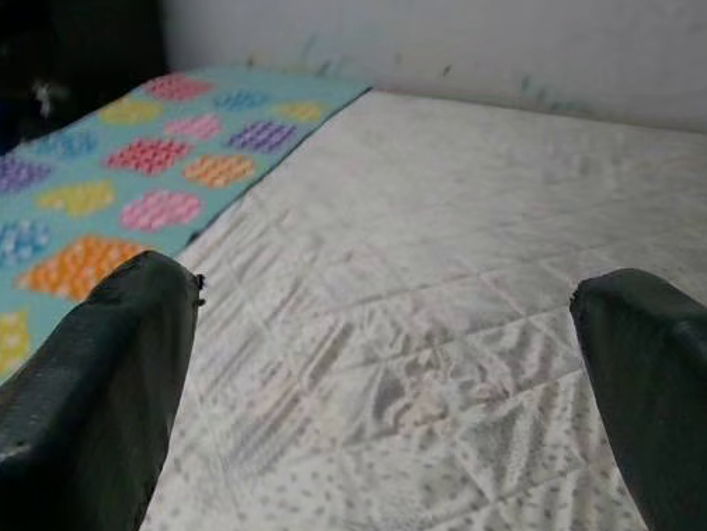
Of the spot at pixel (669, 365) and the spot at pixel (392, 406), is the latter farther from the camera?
yes

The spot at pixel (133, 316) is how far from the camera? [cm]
around 7 cm

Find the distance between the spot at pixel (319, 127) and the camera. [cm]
around 120 cm

